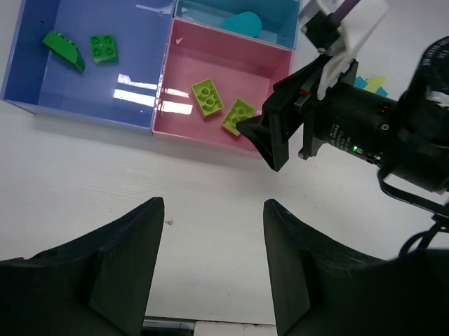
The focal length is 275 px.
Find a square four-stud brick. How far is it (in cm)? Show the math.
Location: (103, 47)
Opposite edges: (102, 34), (104, 62)
Apparent size = √((104 − 102)² + (62 − 34)²) = 28 px
Physical size ≈ 3.8 cm
Depth = focal length × physical size / apparent size = 275 × 3.8 / 28 = 37.3 cm
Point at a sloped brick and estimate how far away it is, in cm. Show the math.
Location: (63, 50)
Opposite edges: (61, 58), (73, 42)
Apparent size = √((73 − 61)² + (58 − 42)²) = 20 px
Physical size ≈ 2.6 cm
Depth = focal length × physical size / apparent size = 275 × 2.6 / 20 = 35.8 cm
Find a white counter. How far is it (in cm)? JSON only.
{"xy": [105, 168], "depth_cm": 38.8}
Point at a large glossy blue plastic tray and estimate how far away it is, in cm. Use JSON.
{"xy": [84, 91], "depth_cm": 38.2}
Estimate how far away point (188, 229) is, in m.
0.408
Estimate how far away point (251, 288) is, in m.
0.424
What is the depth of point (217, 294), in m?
0.413
